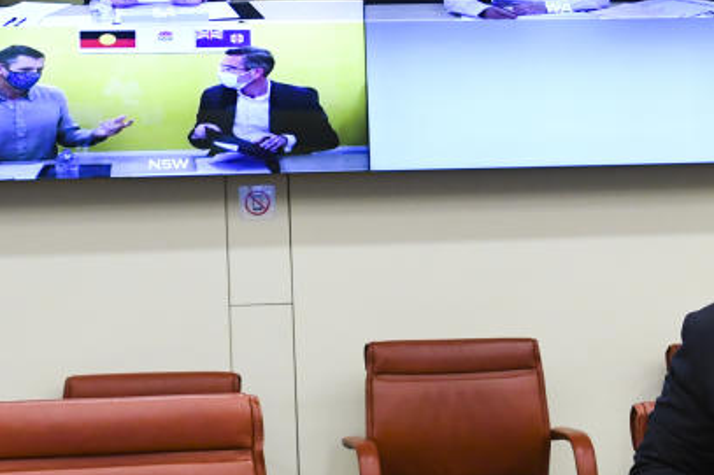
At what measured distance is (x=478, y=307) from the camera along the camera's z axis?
553 centimetres

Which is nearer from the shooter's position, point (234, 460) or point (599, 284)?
point (234, 460)

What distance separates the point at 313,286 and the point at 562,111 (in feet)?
3.50

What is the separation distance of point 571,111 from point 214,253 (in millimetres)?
1337

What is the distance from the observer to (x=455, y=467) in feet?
17.0

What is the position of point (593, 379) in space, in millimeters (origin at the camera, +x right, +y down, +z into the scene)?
(850, 509, 5571)

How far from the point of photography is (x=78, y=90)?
512cm

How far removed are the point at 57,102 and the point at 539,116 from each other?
1651 millimetres

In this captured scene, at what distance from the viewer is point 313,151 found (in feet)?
17.2

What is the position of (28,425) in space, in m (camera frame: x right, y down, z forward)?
(-0.59, 0.34, 2.78)

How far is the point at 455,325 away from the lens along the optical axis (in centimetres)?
552

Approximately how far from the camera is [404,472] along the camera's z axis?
515 cm

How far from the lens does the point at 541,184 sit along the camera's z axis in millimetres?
5575

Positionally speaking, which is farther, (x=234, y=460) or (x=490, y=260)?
(x=490, y=260)

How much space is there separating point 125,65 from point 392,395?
4.64 feet

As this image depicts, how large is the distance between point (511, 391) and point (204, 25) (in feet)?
5.29

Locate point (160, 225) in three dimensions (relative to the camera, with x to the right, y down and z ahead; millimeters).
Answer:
(-683, -43, 5367)

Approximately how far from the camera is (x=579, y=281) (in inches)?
220

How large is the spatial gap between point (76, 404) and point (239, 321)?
2569mm

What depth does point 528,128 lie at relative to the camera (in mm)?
5355
